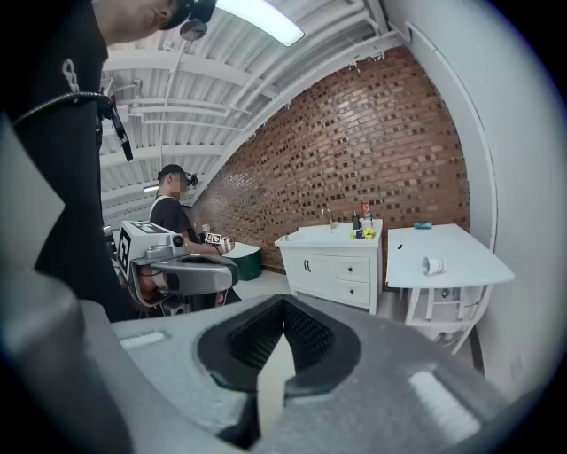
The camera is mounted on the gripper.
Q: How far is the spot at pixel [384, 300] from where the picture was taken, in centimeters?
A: 111.5
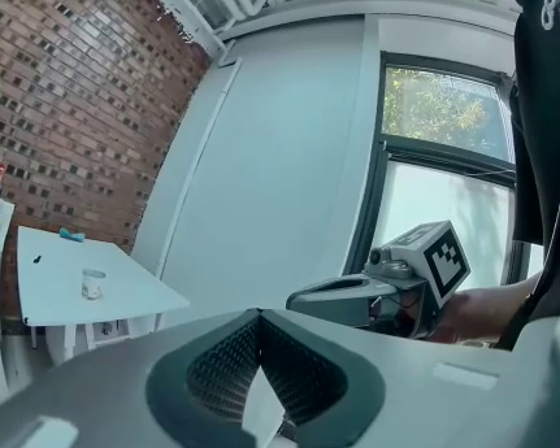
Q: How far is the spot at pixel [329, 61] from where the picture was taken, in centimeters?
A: 99.0
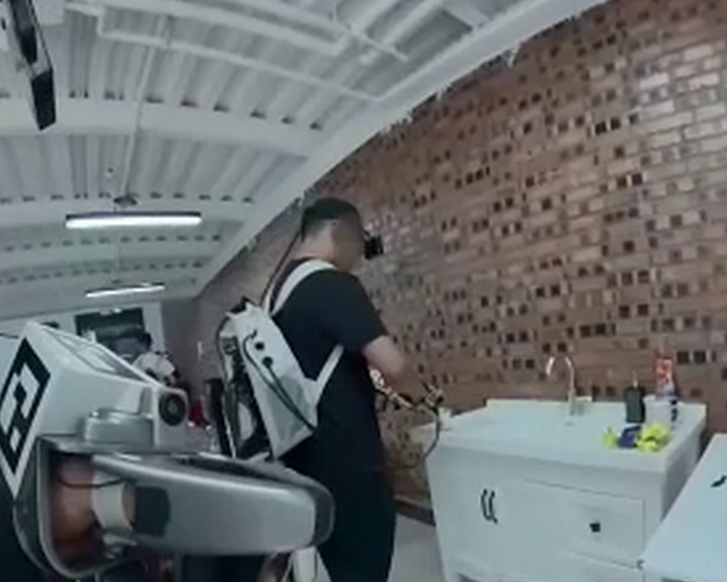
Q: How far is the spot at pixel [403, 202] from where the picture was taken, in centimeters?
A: 234.0
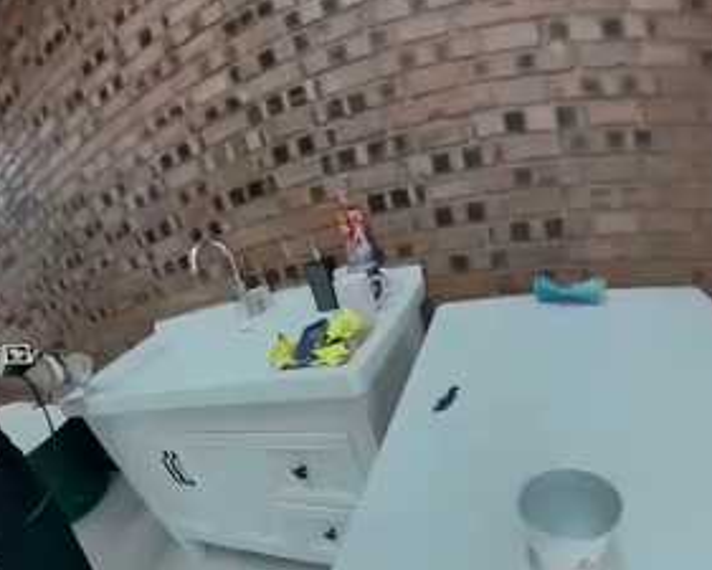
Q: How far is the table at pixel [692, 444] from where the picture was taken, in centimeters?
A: 31.6
